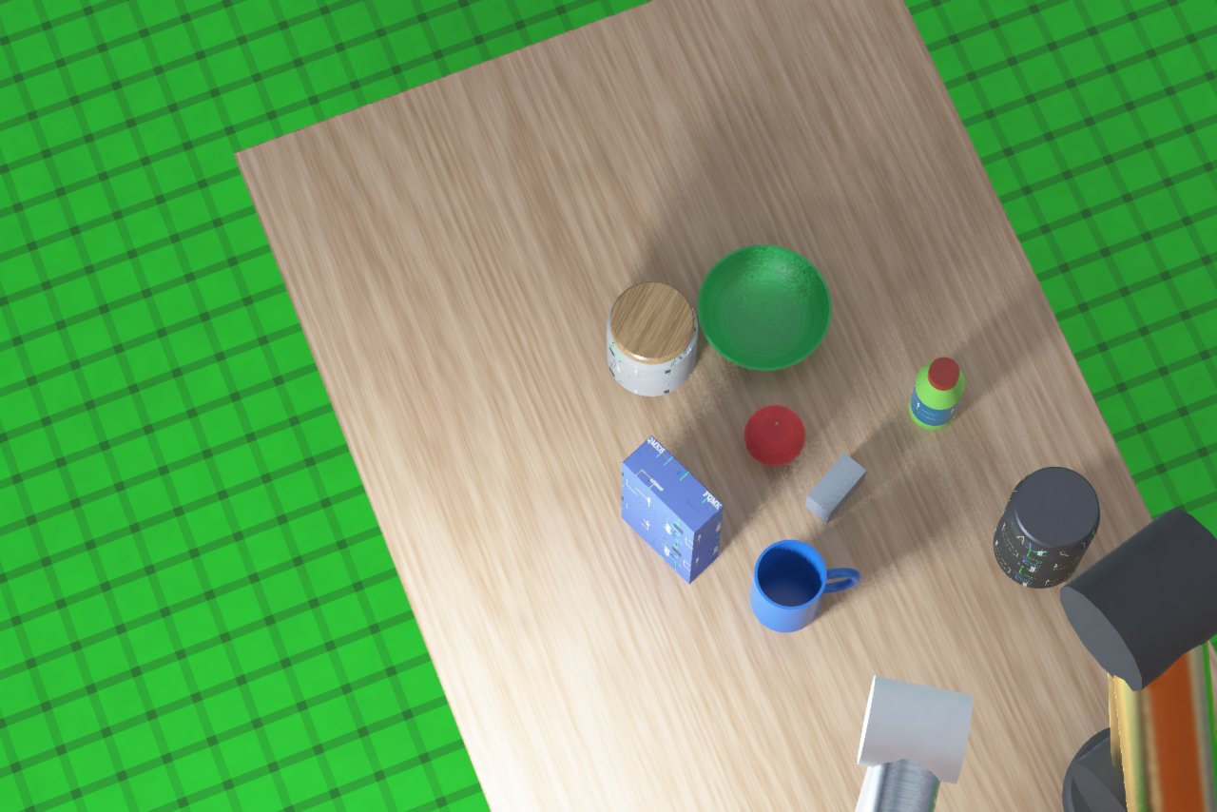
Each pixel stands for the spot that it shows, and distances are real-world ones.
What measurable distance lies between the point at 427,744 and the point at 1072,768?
3.591ft

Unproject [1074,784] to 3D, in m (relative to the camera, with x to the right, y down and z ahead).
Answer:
(0.443, 0.360, 2.803)

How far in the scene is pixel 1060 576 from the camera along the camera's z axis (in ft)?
9.395

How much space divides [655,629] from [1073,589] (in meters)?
0.602

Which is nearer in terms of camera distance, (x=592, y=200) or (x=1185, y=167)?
(x=592, y=200)

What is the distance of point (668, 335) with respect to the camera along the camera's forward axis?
287.4 cm

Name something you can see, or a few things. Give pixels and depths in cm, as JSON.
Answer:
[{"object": "bowl", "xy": [764, 307], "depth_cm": 299.0}, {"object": "block", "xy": [835, 488], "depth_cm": 289.5}]

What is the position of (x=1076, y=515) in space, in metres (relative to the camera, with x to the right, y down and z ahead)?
(0.441, 0.103, 2.778)

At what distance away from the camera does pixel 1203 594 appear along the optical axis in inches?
93.41

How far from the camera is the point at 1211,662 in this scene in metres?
2.877

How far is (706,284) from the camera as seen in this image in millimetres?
2970

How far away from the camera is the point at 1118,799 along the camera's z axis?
2.657 metres

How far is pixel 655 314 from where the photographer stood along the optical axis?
288.1 cm

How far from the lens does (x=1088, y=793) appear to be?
8.959 feet

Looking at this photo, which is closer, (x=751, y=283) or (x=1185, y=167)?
(x=751, y=283)

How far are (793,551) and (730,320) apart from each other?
0.882 feet

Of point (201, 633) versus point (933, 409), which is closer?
point (933, 409)

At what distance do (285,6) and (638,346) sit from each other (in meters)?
1.241
